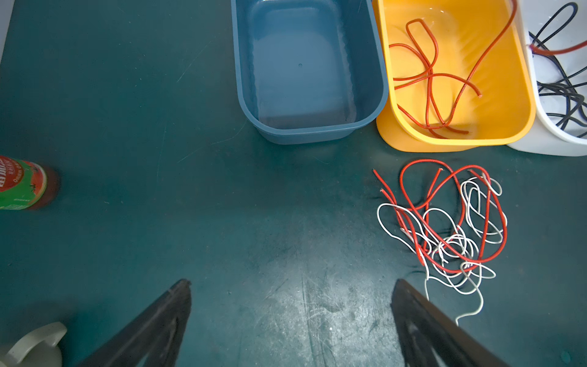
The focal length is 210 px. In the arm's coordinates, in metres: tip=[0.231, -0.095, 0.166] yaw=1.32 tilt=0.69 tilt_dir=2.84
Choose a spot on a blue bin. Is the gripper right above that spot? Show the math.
Blue bin: at (312, 87)
Going straight down, the gripper lands at: (285, 253)
Error right in the image ≈ 0.039 m
Error up in the image ≈ 0.208 m
Image right, in the arm's axes = (cos(yaw), sin(yaw)) = (cos(1.32), sin(1.32)) = (0.248, 0.969)
Image up, in the arm's axes = (-sin(yaw), cos(yaw)) = (-0.969, 0.248)
Move = error right × image right + error up × image up = 0.039 × (0.248, 0.969) + 0.208 × (-0.969, 0.248) = (-0.192, 0.089) m
Goal = tip + move = (0.231, -0.095) + (-0.192, 0.089) = (0.039, -0.006) m
Length of the move = √((-0.192)² + 0.089²) = 0.212 m
Lined up (within 0.02 m)? 0.212 ≥ 0.02, so no
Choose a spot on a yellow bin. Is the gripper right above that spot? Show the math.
Yellow bin: at (465, 23)
Going straight down, the gripper lands at: (285, 253)
Error right in the image ≈ 0.261 m
Error up in the image ≈ 0.297 m
Image right, in the arm's axes = (cos(yaw), sin(yaw)) = (cos(1.32), sin(1.32)) = (0.248, 0.969)
Image up, in the arm's axes = (-sin(yaw), cos(yaw)) = (-0.969, 0.248)
Move = error right × image right + error up × image up = 0.261 × (0.248, 0.969) + 0.297 × (-0.969, 0.248) = (-0.223, 0.327) m
Goal = tip + move = (0.231, -0.095) + (-0.223, 0.327) = (0.008, 0.232) m
Length of the move = √((-0.223)² + 0.327²) = 0.396 m
Lined up (within 0.02 m)? 0.396 ≥ 0.02, so no
